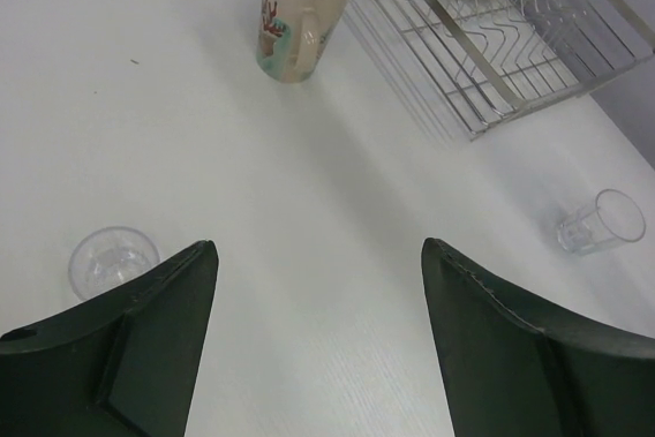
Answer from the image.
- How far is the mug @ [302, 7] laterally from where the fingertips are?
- left 1.6 centimetres
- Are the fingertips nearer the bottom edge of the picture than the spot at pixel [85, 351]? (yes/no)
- no
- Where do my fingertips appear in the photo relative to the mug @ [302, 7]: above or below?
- below
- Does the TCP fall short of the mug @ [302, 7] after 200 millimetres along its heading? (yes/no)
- yes
